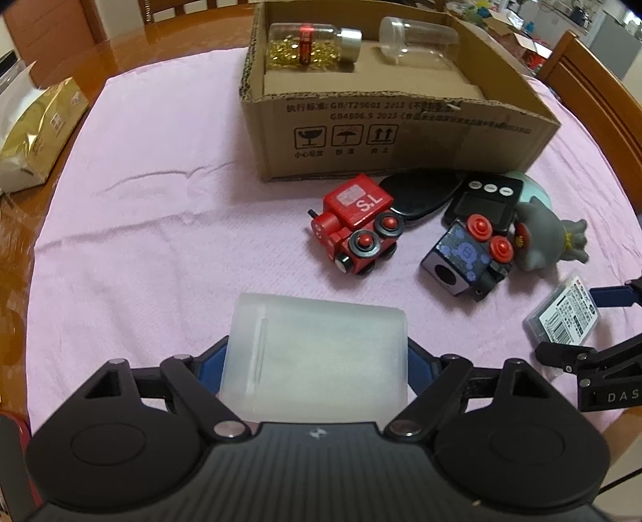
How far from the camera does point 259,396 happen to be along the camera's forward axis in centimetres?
11.1

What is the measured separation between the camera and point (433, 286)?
187 millimetres

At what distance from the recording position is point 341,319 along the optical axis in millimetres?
129

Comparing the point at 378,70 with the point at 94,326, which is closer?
the point at 94,326

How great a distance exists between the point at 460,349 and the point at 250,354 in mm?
132

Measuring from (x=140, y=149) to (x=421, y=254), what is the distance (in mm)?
254

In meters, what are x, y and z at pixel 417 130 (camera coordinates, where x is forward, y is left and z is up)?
(0.176, -0.067, 0.092)

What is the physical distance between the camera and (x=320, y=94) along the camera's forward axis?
0.479 feet

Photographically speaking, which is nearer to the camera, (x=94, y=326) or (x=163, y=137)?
(x=94, y=326)

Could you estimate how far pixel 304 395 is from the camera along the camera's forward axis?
0.369ft

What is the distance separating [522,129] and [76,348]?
0.365 m

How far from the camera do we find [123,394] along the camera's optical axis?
0.066m

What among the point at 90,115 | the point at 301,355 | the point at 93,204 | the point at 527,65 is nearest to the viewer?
the point at 301,355

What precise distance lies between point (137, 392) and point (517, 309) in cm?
22.9

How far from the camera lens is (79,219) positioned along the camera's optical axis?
0.193 metres

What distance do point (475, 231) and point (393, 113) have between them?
9.2cm

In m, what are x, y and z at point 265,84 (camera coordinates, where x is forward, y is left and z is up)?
(0.237, 0.049, 0.172)

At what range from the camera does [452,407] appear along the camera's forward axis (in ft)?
0.226

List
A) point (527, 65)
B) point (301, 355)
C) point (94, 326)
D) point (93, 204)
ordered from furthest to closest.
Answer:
point (527, 65) > point (93, 204) > point (94, 326) > point (301, 355)

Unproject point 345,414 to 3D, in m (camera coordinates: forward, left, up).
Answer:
(0.109, -0.011, -0.058)

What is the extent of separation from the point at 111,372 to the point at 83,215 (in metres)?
0.194

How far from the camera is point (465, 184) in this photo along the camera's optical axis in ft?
0.702

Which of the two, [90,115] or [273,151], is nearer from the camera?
[273,151]
